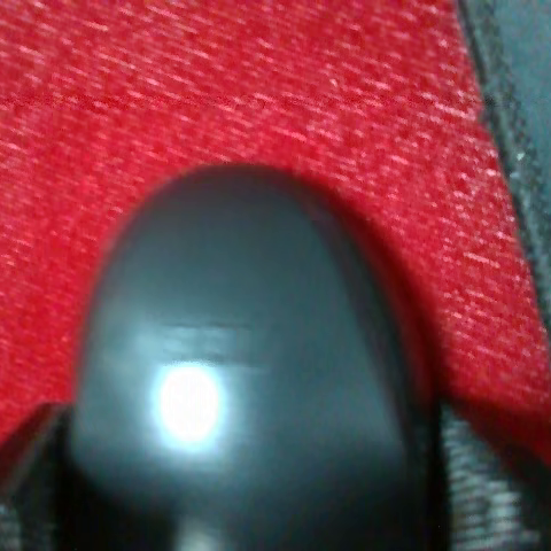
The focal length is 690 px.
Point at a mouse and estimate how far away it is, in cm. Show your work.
Position in the image: (245, 413)
Endpoints: (80, 357), (406, 357)
Apparent span = 406 - 80 = 326 px
Physical span ≈ 4.8 cm
Distance from the camera = focal length · physical span / apparent span = 690 · 4.8 / 326 = 10.2 cm
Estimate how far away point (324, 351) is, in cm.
9.6
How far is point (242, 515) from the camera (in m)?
0.09
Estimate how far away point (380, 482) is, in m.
0.09
